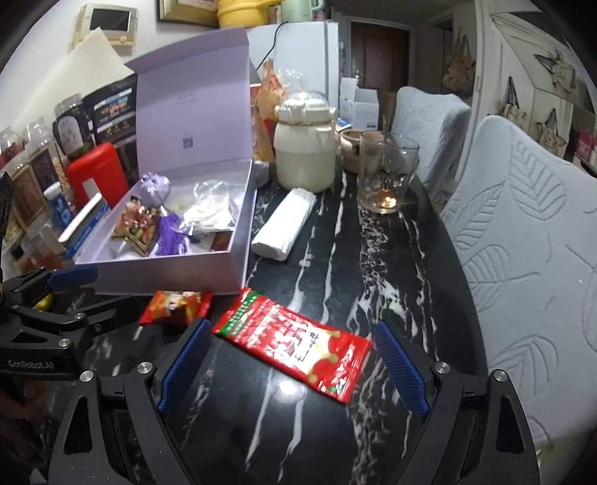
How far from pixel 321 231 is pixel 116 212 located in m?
0.32

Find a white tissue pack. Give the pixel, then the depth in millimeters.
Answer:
(286, 230), 275 millimeters

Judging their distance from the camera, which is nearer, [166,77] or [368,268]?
[368,268]

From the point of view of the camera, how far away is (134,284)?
0.22m

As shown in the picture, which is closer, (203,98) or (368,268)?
(368,268)

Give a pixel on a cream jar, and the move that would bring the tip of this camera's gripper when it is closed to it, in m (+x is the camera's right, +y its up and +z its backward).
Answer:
(304,149), offset (0.015, 0.185, -0.174)

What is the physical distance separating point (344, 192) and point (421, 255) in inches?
6.83

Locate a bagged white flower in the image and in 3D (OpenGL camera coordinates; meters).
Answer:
[211,209], at (-0.101, 0.056, -0.268)

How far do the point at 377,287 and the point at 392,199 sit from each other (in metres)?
0.15

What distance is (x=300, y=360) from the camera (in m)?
0.17

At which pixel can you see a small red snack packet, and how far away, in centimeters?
(175, 306), 18.4 centimeters

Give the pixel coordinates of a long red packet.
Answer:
(295, 341)

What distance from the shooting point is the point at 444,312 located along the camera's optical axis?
202mm

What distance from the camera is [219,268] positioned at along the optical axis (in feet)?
0.68

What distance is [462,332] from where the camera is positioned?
0.597ft

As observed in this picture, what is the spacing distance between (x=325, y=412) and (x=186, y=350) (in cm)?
12.4

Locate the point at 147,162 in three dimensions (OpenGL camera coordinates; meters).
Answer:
(-0.268, 0.169, -0.335)

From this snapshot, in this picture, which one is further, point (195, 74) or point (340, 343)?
point (195, 74)

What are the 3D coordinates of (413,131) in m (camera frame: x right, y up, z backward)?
(0.359, 0.369, -0.551)

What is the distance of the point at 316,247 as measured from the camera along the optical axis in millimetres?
280

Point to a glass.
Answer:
(388, 175)

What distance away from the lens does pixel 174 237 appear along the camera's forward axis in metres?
0.28

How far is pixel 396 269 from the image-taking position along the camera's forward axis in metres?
0.25
